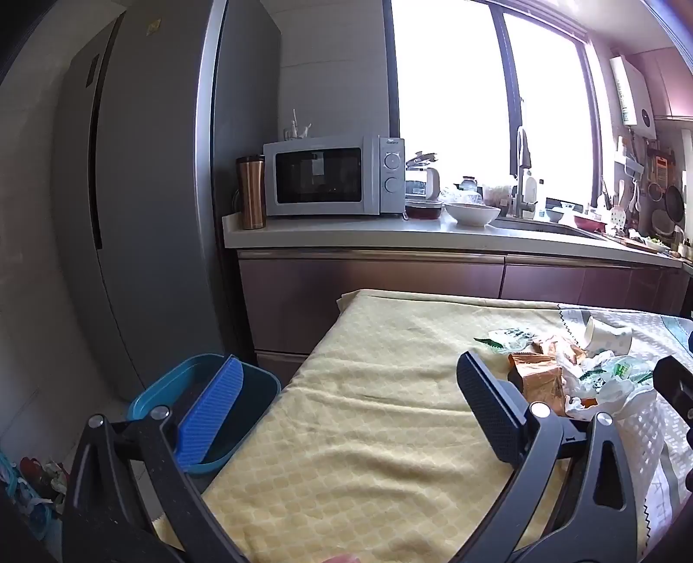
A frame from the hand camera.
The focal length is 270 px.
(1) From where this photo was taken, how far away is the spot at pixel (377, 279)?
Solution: 66.2 cm, roughly.
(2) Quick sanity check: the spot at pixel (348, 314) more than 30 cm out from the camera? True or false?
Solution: True.
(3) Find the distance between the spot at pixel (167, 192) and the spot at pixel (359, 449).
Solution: That's roughly 67.2 cm.
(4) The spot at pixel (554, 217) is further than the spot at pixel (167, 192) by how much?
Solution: Estimated 51.0 cm.
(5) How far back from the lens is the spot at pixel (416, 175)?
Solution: Somewhere near 103.1 cm.
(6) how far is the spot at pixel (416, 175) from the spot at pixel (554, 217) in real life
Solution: It comes to 77.3 cm.
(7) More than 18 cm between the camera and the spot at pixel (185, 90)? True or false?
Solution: True.
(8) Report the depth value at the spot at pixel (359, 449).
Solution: Close to 18.6 cm.
